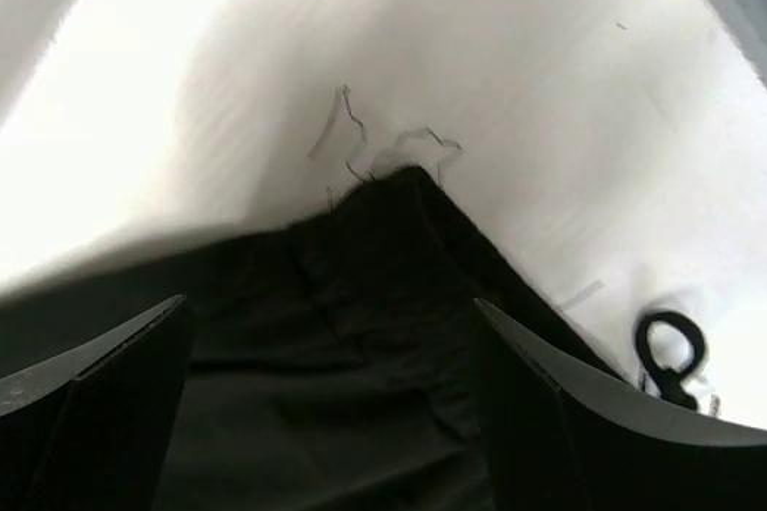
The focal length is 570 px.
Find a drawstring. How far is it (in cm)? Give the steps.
Position in the image: (669, 379)
Edge pixels: (636, 352), (703, 363)
Size in the image = √((703 - 636)² + (363 - 352)²) = 68 px
Actual size ≈ 2.5 cm
Distance = focal length · actual size / size in the image = 570 · 2.5 / 68 = 21.0 cm
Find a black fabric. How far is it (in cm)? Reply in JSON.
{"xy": [326, 470], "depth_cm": 20.9}
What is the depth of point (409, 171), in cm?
16.0
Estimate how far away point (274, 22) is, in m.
0.14
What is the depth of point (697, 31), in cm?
14.4
